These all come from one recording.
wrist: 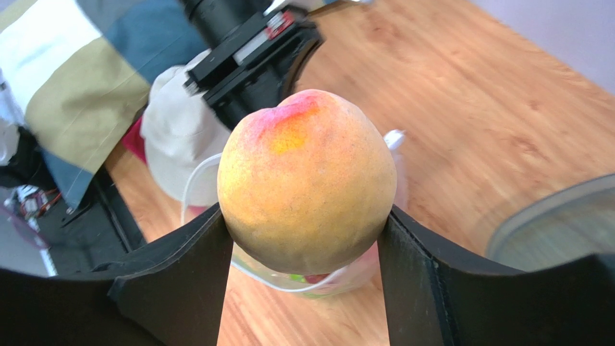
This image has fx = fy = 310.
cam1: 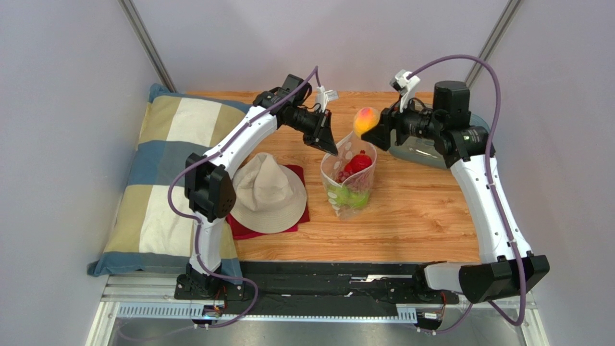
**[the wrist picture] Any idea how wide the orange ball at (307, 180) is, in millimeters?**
67 millimeters

